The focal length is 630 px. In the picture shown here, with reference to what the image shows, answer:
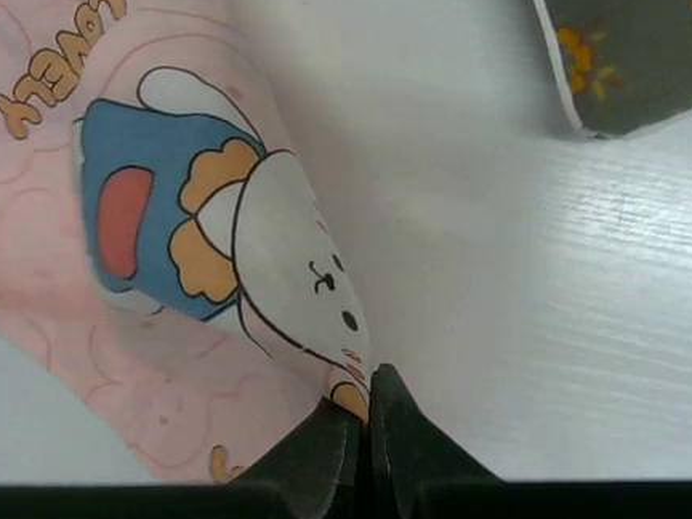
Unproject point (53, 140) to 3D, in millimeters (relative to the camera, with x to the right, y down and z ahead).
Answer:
(-121, -49, 267)

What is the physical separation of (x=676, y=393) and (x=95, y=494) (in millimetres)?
247

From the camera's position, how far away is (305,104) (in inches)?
10.12

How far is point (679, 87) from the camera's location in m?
0.173

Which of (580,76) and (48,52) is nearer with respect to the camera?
(580,76)

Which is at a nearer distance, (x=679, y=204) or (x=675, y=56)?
(x=675, y=56)

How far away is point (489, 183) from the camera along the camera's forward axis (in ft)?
0.798

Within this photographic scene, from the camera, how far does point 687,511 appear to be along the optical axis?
32 mm

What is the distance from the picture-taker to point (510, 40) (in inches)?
9.27

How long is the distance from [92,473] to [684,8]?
30.3cm

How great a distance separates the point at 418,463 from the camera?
0.278 ft

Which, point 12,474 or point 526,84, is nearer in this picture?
point 526,84

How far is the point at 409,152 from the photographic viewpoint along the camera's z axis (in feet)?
0.819

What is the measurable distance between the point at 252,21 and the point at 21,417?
8.54 inches

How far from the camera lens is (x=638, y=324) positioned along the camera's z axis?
0.771ft

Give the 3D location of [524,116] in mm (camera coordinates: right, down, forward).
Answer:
(68, -54, 237)

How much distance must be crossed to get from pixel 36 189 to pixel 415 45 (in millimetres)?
168

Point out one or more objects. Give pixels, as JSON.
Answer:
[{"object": "fabric", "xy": [95, 210]}]
